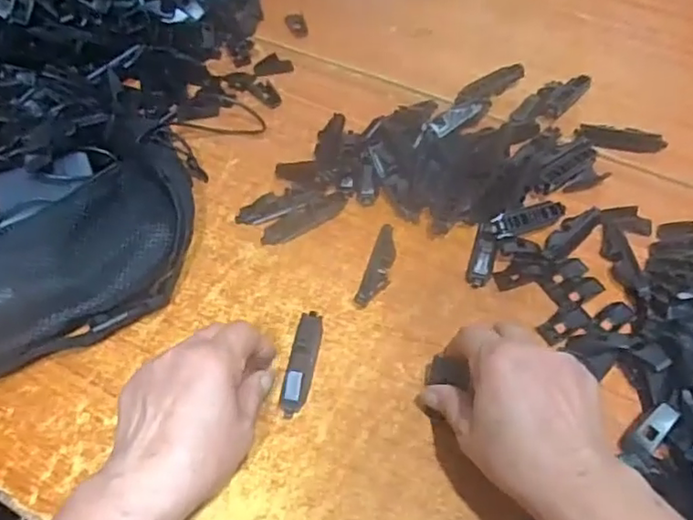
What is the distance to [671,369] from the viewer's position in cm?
42.7

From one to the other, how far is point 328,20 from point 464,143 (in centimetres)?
28.2

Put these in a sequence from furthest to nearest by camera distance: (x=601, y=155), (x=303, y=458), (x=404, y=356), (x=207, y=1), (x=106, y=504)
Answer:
(x=207, y=1) → (x=601, y=155) → (x=404, y=356) → (x=303, y=458) → (x=106, y=504)

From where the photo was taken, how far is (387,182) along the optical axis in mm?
540

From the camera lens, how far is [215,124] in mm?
611

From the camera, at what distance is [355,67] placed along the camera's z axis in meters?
0.682

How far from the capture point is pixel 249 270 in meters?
0.503

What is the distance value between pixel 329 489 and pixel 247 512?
2.10 inches

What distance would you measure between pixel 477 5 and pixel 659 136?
28.3 cm

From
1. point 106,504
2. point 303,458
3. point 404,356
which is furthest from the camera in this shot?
point 404,356

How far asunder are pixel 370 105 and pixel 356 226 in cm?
17.0

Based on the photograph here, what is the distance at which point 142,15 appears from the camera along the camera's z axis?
2.128 feet

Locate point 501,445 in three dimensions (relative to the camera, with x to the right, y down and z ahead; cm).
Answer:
(8.5, 10.1, 33.3)

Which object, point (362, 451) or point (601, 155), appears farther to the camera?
point (601, 155)

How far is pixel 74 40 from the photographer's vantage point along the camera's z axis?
1.972ft

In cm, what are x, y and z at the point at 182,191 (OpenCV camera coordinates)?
(-13.3, -5.6, 49.5)

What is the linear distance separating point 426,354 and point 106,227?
10.19 inches

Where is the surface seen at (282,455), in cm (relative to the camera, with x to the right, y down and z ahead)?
(-4.3, 13.1, 40.9)

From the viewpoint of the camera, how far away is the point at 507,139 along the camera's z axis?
0.556 m

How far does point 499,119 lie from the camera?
61.8cm

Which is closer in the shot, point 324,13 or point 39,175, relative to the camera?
point 39,175

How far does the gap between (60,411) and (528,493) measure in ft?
1.026

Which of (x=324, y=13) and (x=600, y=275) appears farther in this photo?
(x=324, y=13)
